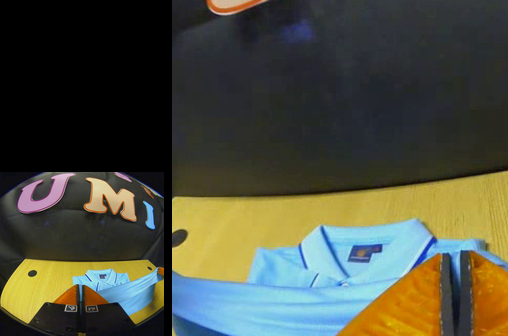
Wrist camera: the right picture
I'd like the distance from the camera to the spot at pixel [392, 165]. It's roughly 47.5 centimeters from the lens.
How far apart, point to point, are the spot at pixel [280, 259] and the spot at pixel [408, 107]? My estimate is 28.5 centimeters.
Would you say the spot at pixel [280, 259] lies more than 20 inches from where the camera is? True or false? false
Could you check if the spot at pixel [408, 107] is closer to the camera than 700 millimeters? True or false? true
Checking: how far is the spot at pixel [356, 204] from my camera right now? Roughly 50.0 centimeters.
